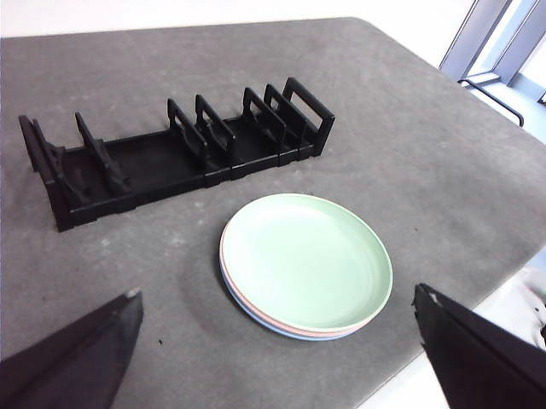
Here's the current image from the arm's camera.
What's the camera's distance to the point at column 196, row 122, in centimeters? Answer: Roughly 60 centimeters.
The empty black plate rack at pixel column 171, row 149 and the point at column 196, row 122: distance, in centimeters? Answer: Just about 6 centimeters.
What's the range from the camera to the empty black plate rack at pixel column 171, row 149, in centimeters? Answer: Maybe 57 centimeters.
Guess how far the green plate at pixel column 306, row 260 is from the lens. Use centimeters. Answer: It's about 49 centimeters away.
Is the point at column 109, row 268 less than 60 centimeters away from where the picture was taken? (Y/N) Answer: Y
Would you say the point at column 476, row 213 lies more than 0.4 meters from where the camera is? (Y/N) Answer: Y
